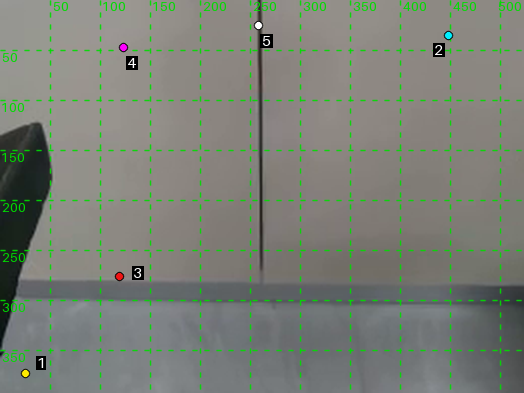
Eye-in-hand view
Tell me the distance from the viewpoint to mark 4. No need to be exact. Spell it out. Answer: five hundred fifty-one millimetres
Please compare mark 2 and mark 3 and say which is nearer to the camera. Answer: mark 2
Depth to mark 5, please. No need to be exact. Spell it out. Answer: five hundred forty millimetres
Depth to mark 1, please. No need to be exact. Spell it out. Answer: eight hundred forty-two millimetres
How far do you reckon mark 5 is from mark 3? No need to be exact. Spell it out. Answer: three hundred seventy-nine millimetres
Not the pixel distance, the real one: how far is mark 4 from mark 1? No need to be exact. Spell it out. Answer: four hundred ninety-five millimetres
